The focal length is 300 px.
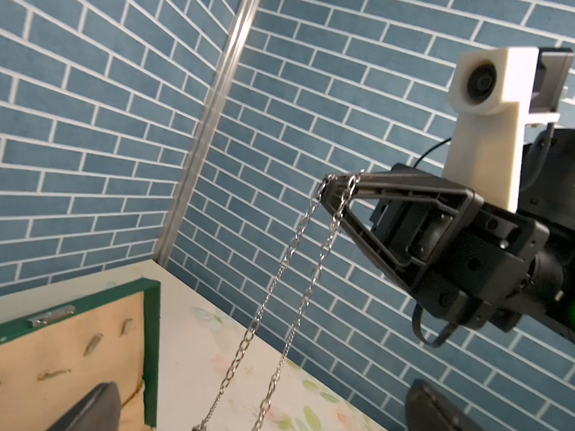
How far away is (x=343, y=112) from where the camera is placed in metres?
0.670

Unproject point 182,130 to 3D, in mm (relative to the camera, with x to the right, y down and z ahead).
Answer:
(-257, -190, 701)

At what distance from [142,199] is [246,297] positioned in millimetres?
343

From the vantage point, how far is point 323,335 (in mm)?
708

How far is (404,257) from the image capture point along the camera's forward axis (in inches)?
7.31

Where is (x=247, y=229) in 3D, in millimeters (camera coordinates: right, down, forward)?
(-104, 35, 750)

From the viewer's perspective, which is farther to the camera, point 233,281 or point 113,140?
point 233,281

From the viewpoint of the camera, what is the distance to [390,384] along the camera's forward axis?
671 mm

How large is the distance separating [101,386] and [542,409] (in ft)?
2.609

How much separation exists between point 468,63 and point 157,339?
0.360 m

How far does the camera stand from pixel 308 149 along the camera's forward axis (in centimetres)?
69.4

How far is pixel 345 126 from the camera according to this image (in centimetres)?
67.0

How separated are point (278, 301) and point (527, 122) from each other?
63.2 cm

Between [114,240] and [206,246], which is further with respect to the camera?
[206,246]

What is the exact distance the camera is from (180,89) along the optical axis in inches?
25.17

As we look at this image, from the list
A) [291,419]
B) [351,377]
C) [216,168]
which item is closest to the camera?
[291,419]

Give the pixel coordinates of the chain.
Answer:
[302,313]

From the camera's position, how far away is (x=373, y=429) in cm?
62.4
